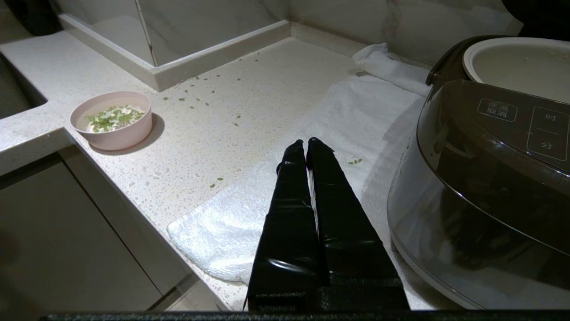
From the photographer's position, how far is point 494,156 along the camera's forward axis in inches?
7.16

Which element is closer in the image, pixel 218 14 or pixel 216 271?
pixel 216 271

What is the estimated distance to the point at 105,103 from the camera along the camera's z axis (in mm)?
497

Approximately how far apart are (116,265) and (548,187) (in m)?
0.89

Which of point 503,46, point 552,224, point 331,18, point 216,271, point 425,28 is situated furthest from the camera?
point 331,18

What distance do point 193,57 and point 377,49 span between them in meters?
0.39

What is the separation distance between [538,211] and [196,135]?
17.63 inches

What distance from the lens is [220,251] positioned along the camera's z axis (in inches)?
13.05

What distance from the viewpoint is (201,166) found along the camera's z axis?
1.449ft

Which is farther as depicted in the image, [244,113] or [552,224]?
[244,113]

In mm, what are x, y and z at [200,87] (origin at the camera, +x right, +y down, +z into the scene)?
(-180, -160, 608)

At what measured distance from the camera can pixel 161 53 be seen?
570 millimetres

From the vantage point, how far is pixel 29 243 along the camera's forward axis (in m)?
0.57

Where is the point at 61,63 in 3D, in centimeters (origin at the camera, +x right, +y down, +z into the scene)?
(-52.4, -23.4, 67.2)

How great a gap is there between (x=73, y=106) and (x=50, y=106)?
0.148ft

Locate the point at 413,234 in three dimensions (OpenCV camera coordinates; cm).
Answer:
(11.6, 6.4, 26.2)

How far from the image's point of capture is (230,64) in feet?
2.23

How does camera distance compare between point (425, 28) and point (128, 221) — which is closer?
point (425, 28)

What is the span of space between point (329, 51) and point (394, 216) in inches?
22.20

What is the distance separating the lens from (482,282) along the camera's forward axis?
0.23 m

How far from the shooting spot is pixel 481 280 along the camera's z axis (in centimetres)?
22.7

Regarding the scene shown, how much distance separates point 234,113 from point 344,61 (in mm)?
323

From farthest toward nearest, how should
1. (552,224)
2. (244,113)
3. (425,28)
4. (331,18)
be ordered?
(331,18) > (425,28) > (244,113) > (552,224)
